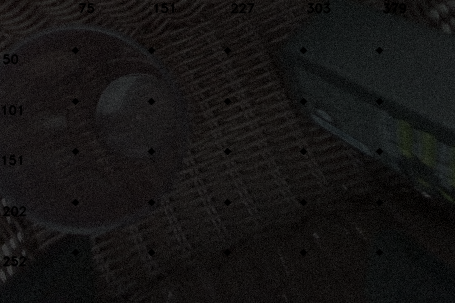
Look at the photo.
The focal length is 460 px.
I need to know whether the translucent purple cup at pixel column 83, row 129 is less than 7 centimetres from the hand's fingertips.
nope
